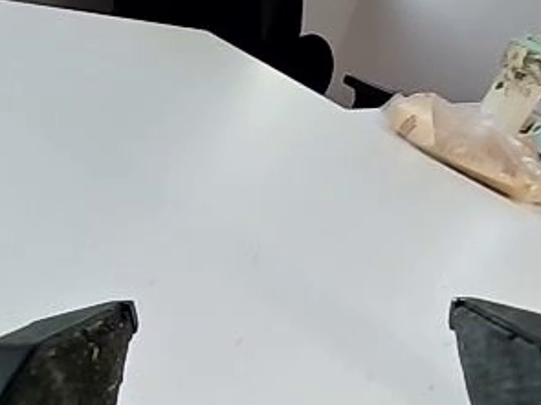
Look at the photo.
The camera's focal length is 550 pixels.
Q1. Camera-to-spot at (x=248, y=283) range?
A1. Approx. 24.4 cm

Q2. Quick check: how far is the spot at (x=248, y=283) from the spot at (x=103, y=250)?
A2. Approx. 6.3 cm

Q3. So how far away from us is the spot at (x=13, y=354) in this picture?
A3. Approx. 6.7 cm

Q4. Any idea how far the spot at (x=10, y=363) is from the spot at (x=516, y=319)?
A4. Approx. 7.0 cm

Q5. Compute the depth of the spot at (x=103, y=250) in camera coordinates.
A5. Approx. 22.5 cm

Q6. Camera distance of the spot at (x=516, y=319)?
A6. Approx. 8.1 cm

Q7. Estimate depth: the spot at (x=10, y=363).
A7. Approx. 6.5 cm

Q8. Tell me the distance from the viewpoint to the spot at (x=158, y=275).
A8. Approx. 22.3 cm

